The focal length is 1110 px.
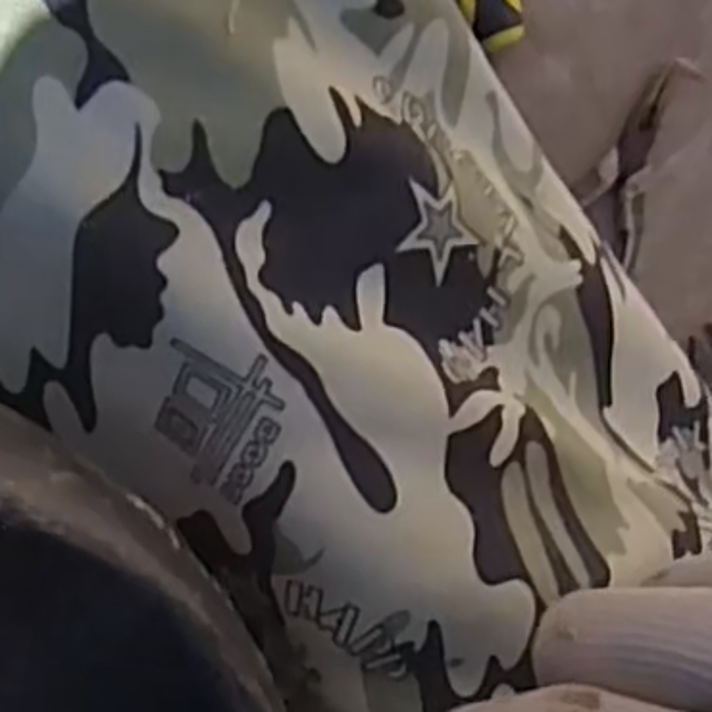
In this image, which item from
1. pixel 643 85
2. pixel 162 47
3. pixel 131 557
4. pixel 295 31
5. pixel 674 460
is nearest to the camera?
pixel 131 557

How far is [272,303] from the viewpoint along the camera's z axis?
207 millimetres

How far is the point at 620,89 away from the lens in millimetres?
666

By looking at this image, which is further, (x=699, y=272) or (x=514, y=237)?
(x=699, y=272)

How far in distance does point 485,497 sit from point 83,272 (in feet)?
0.304

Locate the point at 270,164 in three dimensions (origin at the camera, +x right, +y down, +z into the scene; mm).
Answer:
(-16, -35, 208)

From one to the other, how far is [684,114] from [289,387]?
533 mm

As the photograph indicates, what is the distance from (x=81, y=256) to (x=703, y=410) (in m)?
0.179

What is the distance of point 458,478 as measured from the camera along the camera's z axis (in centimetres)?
22.7

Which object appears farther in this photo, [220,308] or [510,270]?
[510,270]

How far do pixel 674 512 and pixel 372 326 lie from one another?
0.316 ft

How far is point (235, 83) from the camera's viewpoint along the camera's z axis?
204 mm

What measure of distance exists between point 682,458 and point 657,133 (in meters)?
0.417

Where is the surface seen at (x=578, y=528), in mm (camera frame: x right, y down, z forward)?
(49, 38, 243)

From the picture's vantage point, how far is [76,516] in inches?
6.53

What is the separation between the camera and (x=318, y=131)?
0.694 feet

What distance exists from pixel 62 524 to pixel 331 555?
0.068 metres

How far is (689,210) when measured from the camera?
2.227 feet

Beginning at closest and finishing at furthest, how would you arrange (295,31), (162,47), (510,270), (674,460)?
(162,47)
(295,31)
(510,270)
(674,460)

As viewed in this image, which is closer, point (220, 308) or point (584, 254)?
point (220, 308)

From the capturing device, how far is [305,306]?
211 mm

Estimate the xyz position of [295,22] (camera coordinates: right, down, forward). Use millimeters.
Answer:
(-12, -64, 220)

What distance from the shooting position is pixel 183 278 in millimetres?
200
